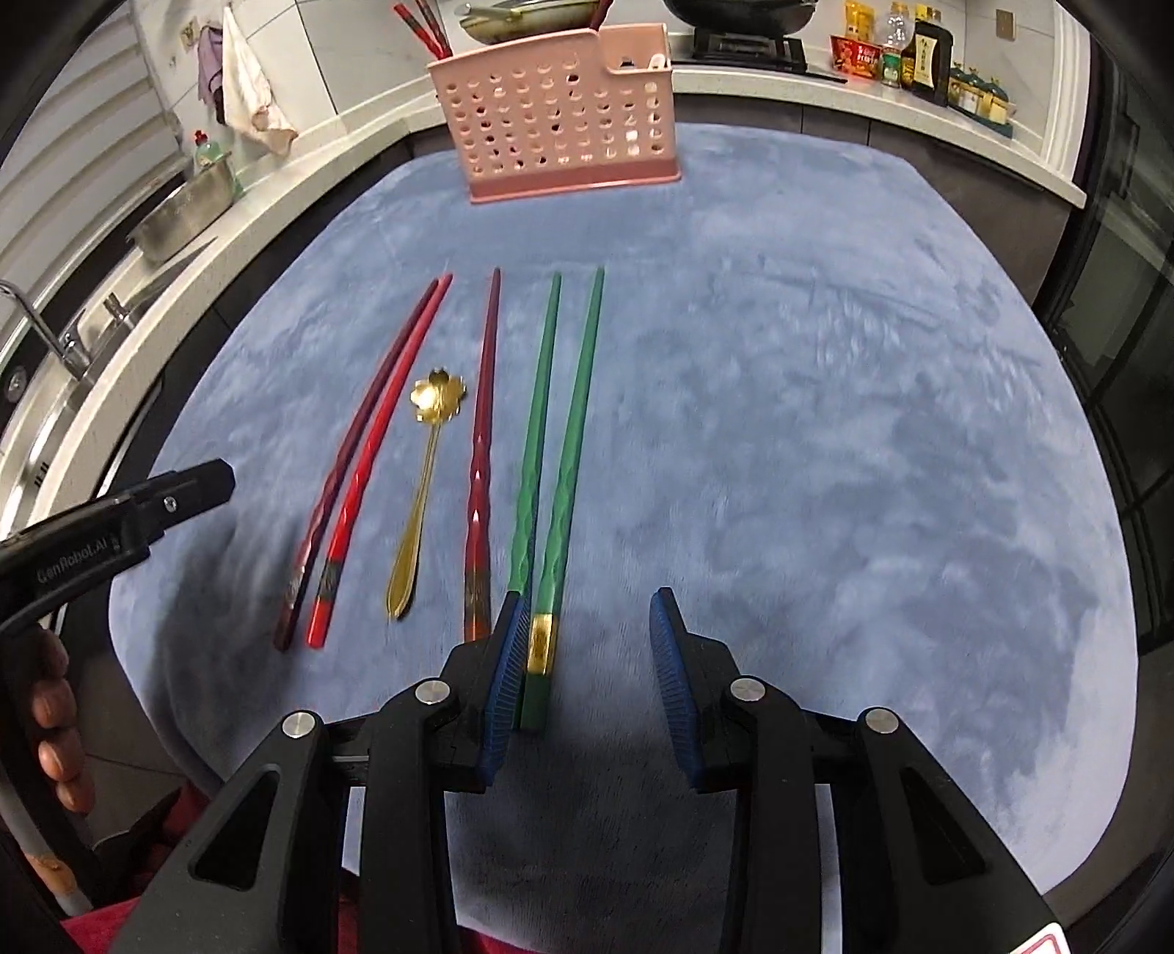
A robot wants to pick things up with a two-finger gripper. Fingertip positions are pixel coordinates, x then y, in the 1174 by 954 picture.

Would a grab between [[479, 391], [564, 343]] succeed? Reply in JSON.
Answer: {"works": false, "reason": "misses"}

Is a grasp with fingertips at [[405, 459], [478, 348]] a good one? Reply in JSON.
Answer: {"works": true}

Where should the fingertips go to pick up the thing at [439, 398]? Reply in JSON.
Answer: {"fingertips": [[401, 424], [482, 371]]}

